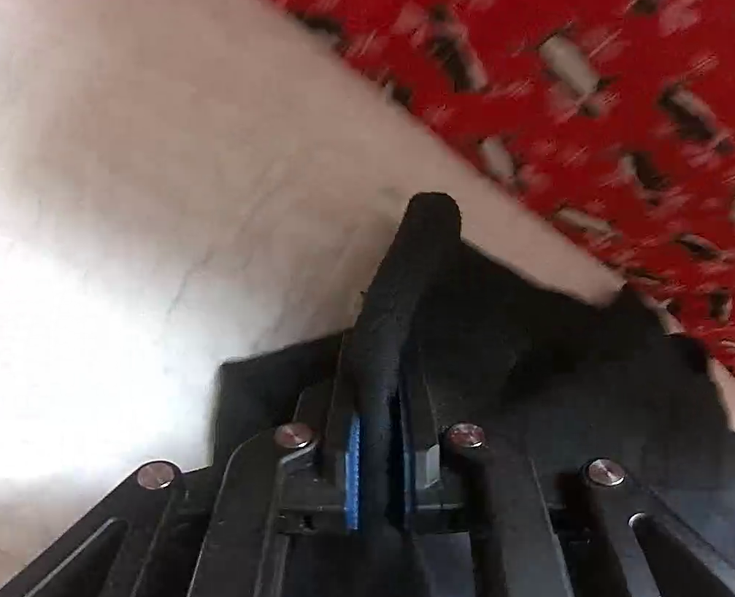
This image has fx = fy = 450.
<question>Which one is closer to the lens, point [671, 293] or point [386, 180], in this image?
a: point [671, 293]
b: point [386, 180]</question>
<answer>b</answer>
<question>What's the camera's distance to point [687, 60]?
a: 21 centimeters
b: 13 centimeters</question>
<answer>b</answer>
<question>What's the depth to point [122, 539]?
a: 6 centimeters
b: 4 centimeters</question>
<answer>a</answer>
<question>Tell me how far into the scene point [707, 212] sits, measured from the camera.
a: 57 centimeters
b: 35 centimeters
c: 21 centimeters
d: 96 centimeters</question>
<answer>c</answer>
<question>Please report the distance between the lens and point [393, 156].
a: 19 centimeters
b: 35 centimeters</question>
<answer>a</answer>
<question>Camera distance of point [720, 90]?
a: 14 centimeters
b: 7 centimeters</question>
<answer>a</answer>
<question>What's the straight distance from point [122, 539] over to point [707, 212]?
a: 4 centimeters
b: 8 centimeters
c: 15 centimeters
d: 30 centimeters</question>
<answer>d</answer>
